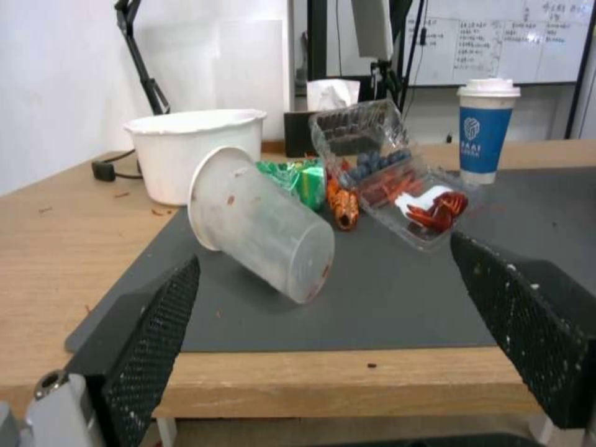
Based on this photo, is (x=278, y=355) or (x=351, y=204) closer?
(x=278, y=355)

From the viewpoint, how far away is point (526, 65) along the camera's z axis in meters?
2.363

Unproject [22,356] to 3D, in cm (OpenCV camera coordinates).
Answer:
(-20.8, 7.4, 22.7)

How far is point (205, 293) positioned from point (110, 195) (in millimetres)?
353

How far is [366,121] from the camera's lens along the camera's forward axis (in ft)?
1.628

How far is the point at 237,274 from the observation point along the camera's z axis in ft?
1.007

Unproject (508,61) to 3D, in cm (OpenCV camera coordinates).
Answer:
(166.6, -97.2, 235.1)

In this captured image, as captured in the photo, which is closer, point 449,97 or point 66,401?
point 66,401

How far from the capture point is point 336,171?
390 millimetres

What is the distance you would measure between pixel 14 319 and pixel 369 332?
305 mm

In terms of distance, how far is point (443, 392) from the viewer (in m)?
0.196

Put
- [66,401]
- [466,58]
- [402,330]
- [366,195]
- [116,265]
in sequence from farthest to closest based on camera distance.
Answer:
[466,58], [366,195], [116,265], [402,330], [66,401]

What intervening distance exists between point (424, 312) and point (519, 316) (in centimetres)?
17.9

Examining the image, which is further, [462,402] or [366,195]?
[366,195]

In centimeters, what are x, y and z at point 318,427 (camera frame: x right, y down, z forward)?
(7.7, 54.0, 107.8)

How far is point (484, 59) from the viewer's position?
7.676 ft

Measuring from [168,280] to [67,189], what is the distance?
0.604 meters

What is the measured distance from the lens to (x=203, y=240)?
31.9cm

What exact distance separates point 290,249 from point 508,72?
288.4 cm

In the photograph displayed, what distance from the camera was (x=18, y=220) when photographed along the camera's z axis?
1.464 feet

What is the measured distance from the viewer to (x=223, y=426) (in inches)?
43.47

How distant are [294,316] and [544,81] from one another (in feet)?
10.111

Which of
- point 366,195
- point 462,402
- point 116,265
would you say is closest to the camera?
point 462,402
